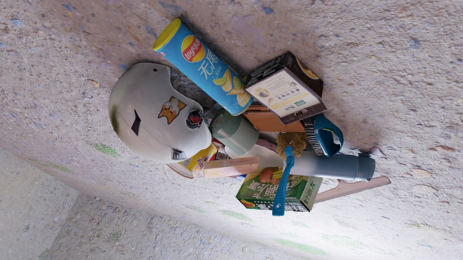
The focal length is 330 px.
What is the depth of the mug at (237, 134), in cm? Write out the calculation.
Edges: (214, 115), (254, 146)
Real span parallel to the image plane ≈ 12.9 cm
Apparent span = √((254 − 214)² + (146 − 115)²) = 51 px
Distance from the camera = focal length × real span / apparent span = 330 × 12.9 / 51 = 83.5 cm
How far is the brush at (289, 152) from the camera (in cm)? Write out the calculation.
Edges: (287, 132), (282, 215)
Real span parallel to the image plane ≈ 18.8 cm
Apparent span = √((287 − 282)² + (215 − 132)²) = 83 px
Distance from the camera = focal length × real span / apparent span = 330 × 18.8 / 83 = 74.7 cm
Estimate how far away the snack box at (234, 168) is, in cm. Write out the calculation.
Edges: (203, 170), (258, 164)
Real span parallel to the image plane ≈ 16.1 cm
Apparent span = √((258 − 203)² + (170 − 164)²) = 55 px
Distance from the camera = focal length × real span / apparent span = 330 × 16.1 / 55 = 96.6 cm
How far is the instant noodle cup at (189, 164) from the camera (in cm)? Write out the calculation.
Edges: (169, 167), (215, 145)
Real span parallel to the image plane ≈ 15.2 cm
Apparent span = √((215 − 169)² + (167 − 145)²) = 51 px
Distance from the camera = focal length × real span / apparent span = 330 × 15.2 / 51 = 98.4 cm
